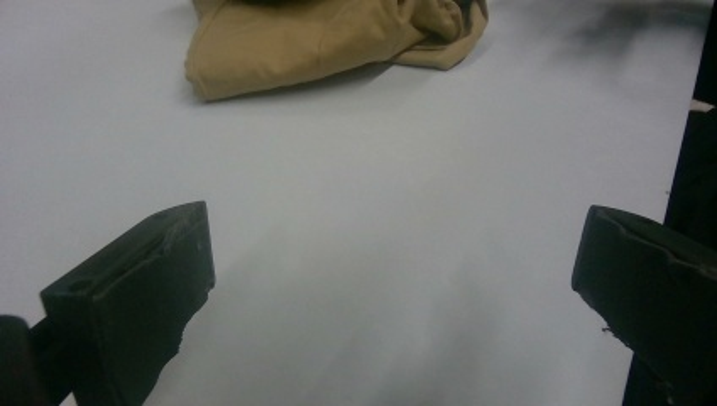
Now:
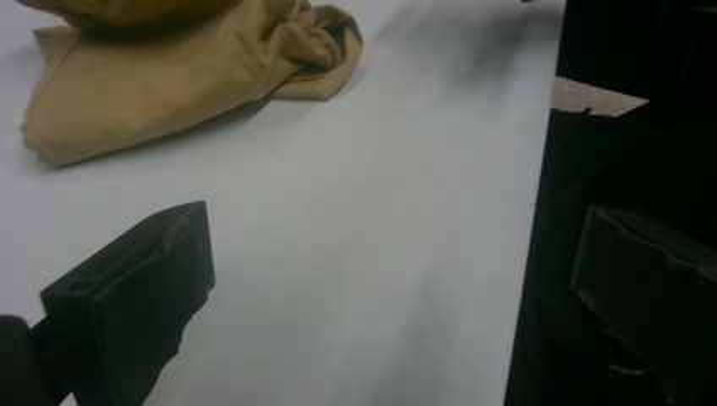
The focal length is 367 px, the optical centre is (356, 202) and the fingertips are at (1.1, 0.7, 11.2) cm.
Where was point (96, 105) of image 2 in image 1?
[246, 49]
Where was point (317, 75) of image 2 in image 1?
[438, 46]
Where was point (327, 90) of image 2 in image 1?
[447, 61]
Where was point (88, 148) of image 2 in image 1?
[235, 86]
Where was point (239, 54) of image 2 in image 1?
[378, 12]
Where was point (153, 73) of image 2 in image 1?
[294, 26]
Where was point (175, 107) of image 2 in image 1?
[314, 55]
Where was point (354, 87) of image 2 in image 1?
[474, 61]
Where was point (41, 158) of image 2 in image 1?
[196, 90]
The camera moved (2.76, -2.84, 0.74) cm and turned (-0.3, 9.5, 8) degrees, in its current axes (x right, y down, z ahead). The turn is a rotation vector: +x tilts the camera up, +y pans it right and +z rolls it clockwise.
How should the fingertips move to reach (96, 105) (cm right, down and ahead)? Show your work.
Same point in image 1: (246, 49)
Lens distortion: small
With the camera's turn undone = (246, 49) rotated by (0.3, -9.5, -8) degrees = (153, 58)
Parallax in x = 153 - 96 = 57 px
Pixels from centre = 153 - 356 = -203 px
Depth = (focal length * move right - pixels from centre * move ahead) / parallax = (367 * 2.76 - (-203) * 0.74) / 57 = (1012.92 - (-150.22)) / 57 = 1163.14 / 57 = 20.4 cm
Right of the camera = (x - centre x) * depth / focal length = (96 - 356) * 20.4 / 367 = -14.5 cm
Down from the camera = (y - centre y) * depth / focal length = (105 - 202) * 20.4 / 367 = -5.4 cm
From the fingertips = (right, down, depth) - fingertips = (-14.5, -5.4, 20.4) - (1.1, 0.7, 11.2) = (-15.6, -6.1, 9.2) cm
If I closed now, would that point be between the fingertips? no
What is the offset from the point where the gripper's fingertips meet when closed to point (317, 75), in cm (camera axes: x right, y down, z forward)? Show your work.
Same point in image 1: (438, 46)
Lens distortion: small
With the camera's turn undone = (438, 46) rotated by (0.3, -9.5, -8) degrees = (354, 41)
Parallax in x = 354 - 317 = 37 px
Pixels from centre = 354 - 356 = -2 px
Depth = (focal length * move right - pixels from centre * move ahead) / parallax = (367 * 2.76 - (-2) * 0.74) / 37 = (1012.92 - (-1.48)) / 37 = 1014.4 / 37 = 27.4 cm
Right of the camera = (x - centre x) * depth / focal length = (317 - 356) * 27.4 / 367 = -2.9 cm
Down from the camera = (y - centre y) * depth / focal length = (75 - 202) * 27.4 / 367 = -9.5 cm
From the fingertips = (right, down, depth) - fingertips = (-2.9, -9.5, 27.4) - (1.1, 0.7, 11.2) = (-4.0, -10.2, 16.2) cm
If I closed now, would that point be between the fingertips? no
